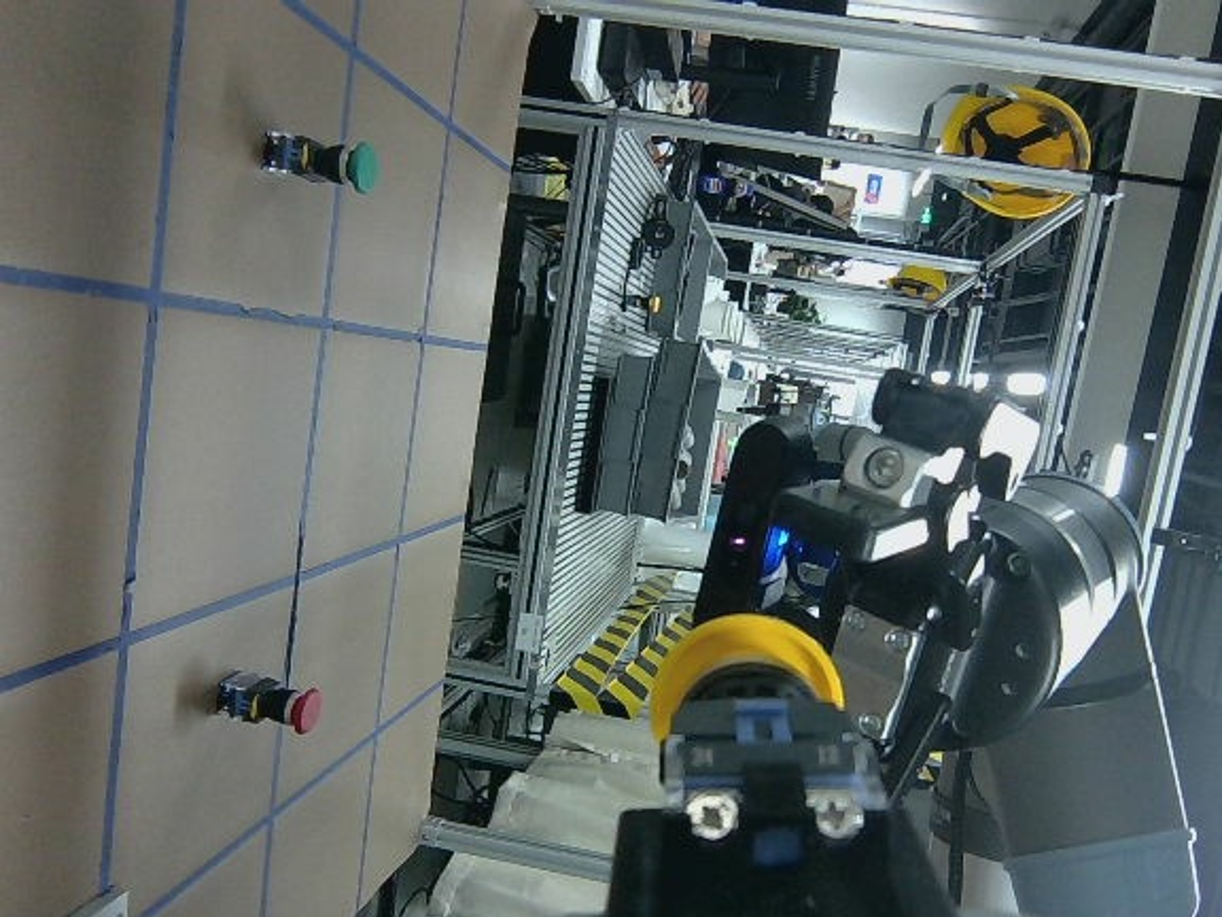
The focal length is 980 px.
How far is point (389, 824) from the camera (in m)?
1.305
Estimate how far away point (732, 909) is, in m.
0.123
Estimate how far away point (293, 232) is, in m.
0.816
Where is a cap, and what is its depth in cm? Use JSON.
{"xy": [747, 665], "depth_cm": 18.2}
